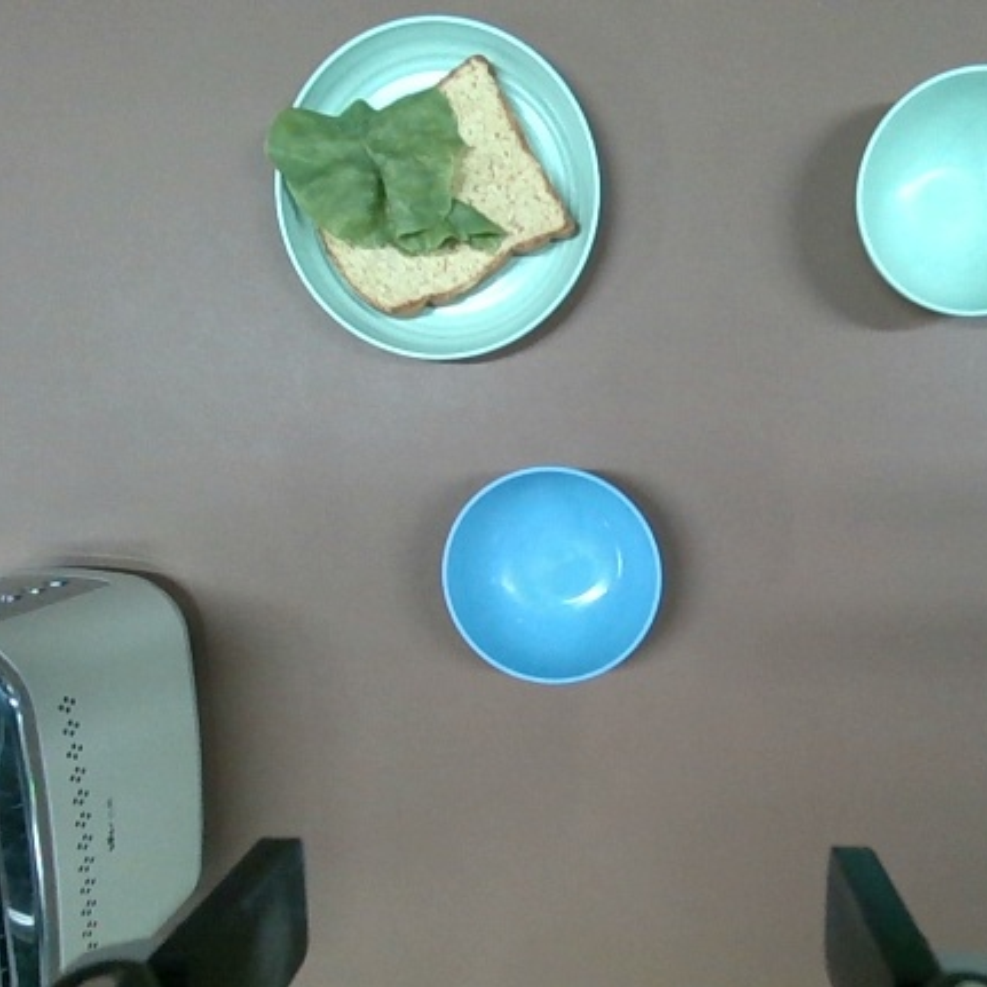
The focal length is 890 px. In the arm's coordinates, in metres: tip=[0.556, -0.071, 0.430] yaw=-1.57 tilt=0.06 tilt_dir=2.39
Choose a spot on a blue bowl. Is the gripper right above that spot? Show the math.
Blue bowl: pixel (553, 575)
Spot straight below the gripper: (632, 574)
Error right in the image ≈ -0.052 m
Error up in the image ≈ -0.003 m
Image right, in the arm's axes = (cos(yaw), sin(yaw)) = (cos(-1.57), sin(-1.57)) = (0.001, -1.000)
Image up, in the arm's axes = (-sin(yaw), cos(yaw)) = (1.000, 0.001)
Move = error right × image right + error up × image up = -0.052 × (0.001, -1.000) + (-0.003) × (1.000, 0.001) = (-0.003, 0.052) m
Target = tip + move = (0.556, -0.071) + (-0.003, 0.052) = (0.553, -0.019) m
Length of the move = √((-0.003)² + 0.052²) = 0.052 m
Lined up (within 0.02 m)? 0.052 ≥ 0.02, so no
